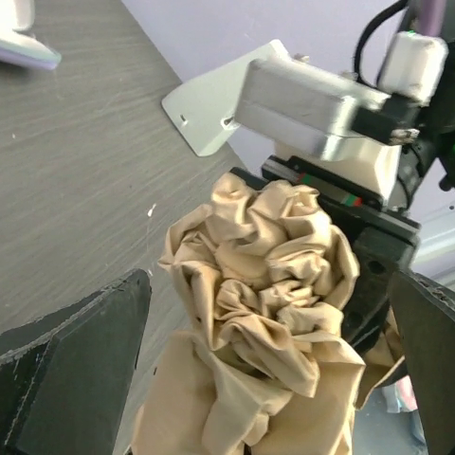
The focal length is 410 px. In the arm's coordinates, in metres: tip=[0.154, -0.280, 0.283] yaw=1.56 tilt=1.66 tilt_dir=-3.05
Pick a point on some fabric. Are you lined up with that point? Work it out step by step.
Fabric: at (260, 372)
Where the gripper would land if lowered straight down: (277, 278)
Gap right in the image ≈ 0.014 m, after correcting for the viewing angle (in raw pixels, the point is left of the landing spot)
Gap up in the image ≈ -0.024 m
Image right, in the arm's axes = (cos(yaw), sin(yaw)) = (cos(1.56), sin(1.56)) = (0.011, 1.000)
Image up, in the arm's axes = (-sin(yaw), cos(yaw)) = (-1.000, 0.011)
Move = gap right × image right + gap up × image up = 0.014 × (0.011, 1.000) + (-0.024) × (-1.000, 0.011) = (0.024, 0.014) m
Target = tip + move = (0.154, -0.280) + (0.024, 0.014) = (0.178, -0.266) m
Length of the move = √(0.024² + 0.014²) = 0.028 m
Lined up (within 0.02 m)? 0.028 ≥ 0.02, so no
